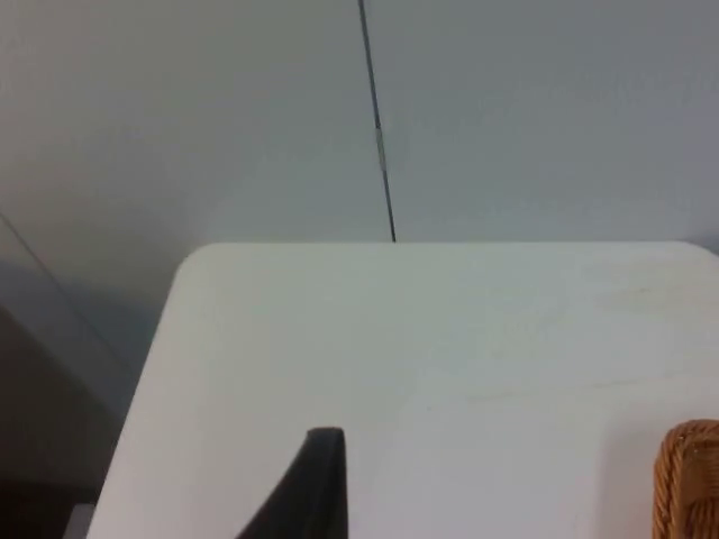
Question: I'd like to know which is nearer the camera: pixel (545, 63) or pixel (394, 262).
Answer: pixel (545, 63)

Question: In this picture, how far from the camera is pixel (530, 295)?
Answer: approx. 62.4 cm

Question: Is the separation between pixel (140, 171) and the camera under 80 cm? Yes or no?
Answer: yes

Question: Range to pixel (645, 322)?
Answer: approx. 59.3 cm

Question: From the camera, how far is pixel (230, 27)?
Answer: approx. 48.9 cm

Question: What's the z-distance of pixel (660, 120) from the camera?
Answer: approx. 52.9 cm

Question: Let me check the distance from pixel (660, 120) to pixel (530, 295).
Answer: approx. 18.1 cm

